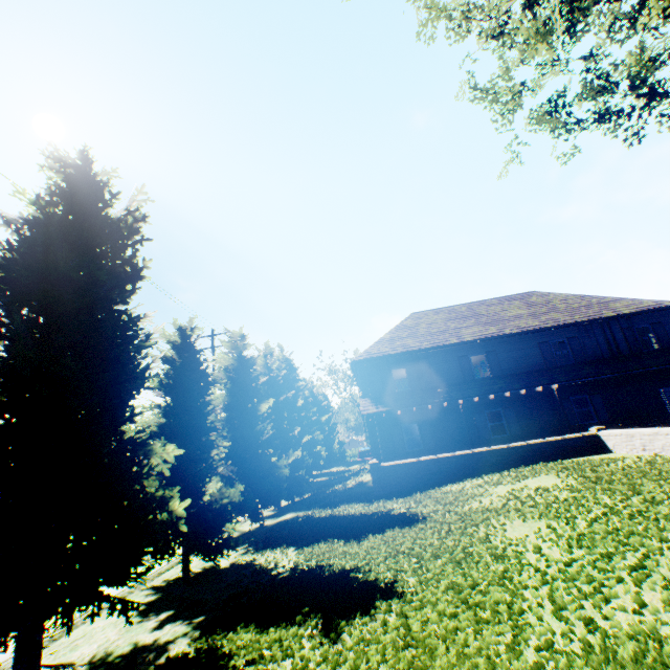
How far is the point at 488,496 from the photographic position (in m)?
10.7

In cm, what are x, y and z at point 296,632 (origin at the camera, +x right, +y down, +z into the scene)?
(-59, 462, 520)

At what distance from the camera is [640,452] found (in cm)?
1242

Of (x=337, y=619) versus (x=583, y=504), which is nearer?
(x=337, y=619)

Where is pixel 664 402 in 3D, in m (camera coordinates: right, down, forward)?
(18.86, 3.87, 19.19)

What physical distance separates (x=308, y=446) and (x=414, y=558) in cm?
2014

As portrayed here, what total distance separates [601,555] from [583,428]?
17.0 meters

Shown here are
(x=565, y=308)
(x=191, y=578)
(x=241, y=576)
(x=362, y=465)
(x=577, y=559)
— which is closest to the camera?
(x=577, y=559)

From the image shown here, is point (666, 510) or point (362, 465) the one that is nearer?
point (666, 510)

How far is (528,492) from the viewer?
10.0 metres

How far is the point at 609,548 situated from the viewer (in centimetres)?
532

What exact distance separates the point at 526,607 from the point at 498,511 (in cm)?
475

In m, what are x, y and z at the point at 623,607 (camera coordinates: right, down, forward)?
(3.23, 3.05, 3.75)

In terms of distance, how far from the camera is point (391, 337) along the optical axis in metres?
24.0

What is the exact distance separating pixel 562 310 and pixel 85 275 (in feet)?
85.3

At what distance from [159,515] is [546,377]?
2033 centimetres

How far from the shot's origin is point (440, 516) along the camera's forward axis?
31.9 feet

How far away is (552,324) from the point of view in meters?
21.2

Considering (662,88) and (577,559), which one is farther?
(662,88)

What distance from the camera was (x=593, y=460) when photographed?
12594mm

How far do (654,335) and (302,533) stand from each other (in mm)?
23202

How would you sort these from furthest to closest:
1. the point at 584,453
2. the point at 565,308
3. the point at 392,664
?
the point at 565,308 → the point at 584,453 → the point at 392,664

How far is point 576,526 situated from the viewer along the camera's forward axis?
21.1 ft
